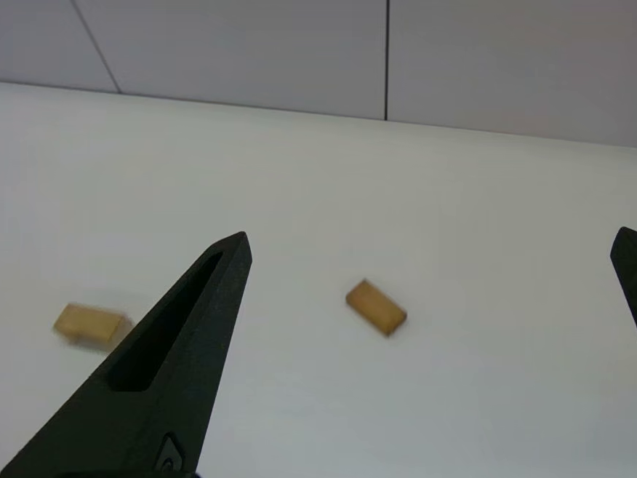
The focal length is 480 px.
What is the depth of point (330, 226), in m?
0.557
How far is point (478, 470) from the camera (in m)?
0.398
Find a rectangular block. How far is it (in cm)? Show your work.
Pixel: (367, 299)
Edges: (353, 288), (398, 326)
Span in pixels = sqrt((398 - 353)**2 + (326 - 288)**2) = 59 px
Actual span ~ 5.9 cm
Depth = focal length * actual span / span in pixels = 480 * 5.9 / 59 = 48.0 cm
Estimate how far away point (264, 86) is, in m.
0.641
